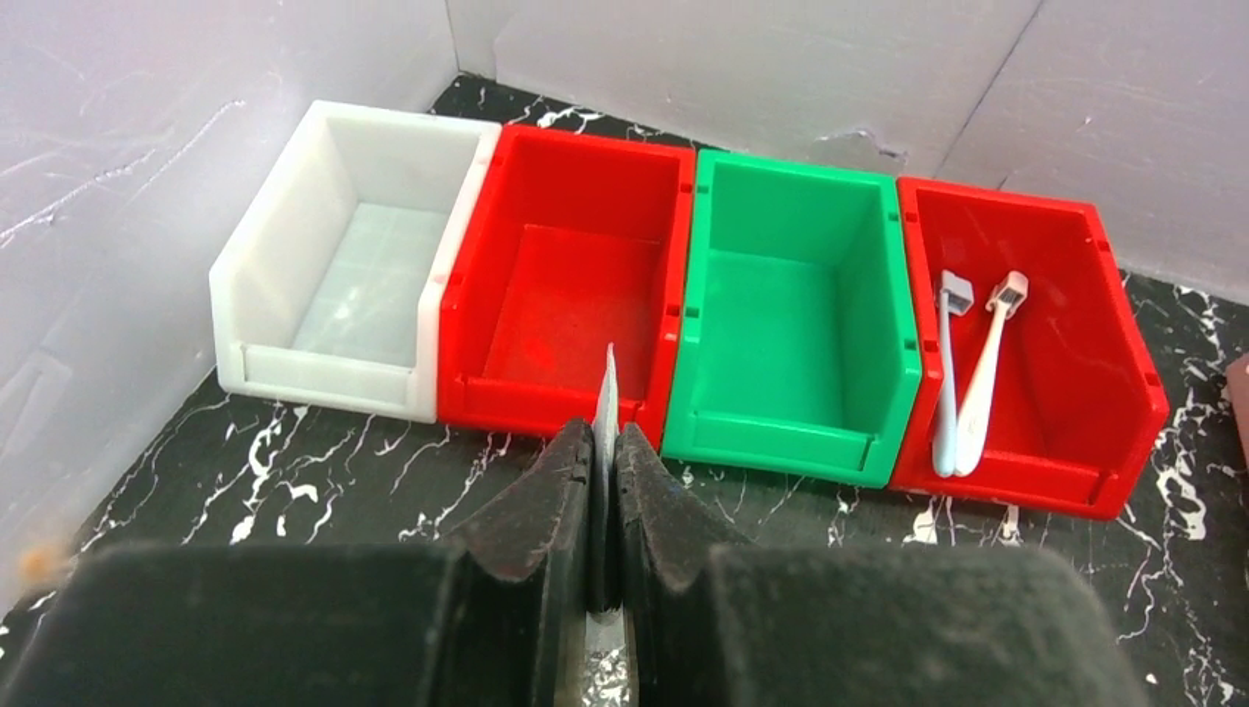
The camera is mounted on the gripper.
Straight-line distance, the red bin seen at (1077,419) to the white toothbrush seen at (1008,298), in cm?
My estimate is 9.2 cm.
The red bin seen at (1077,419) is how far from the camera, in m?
Depth: 0.354 m.
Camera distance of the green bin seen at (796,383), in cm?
Approximately 39.1 cm.
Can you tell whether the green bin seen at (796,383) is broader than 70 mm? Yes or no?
yes
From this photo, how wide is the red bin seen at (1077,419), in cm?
Probably around 11.9 cm.
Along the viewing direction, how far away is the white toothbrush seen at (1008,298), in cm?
Roughly 40.9 cm.
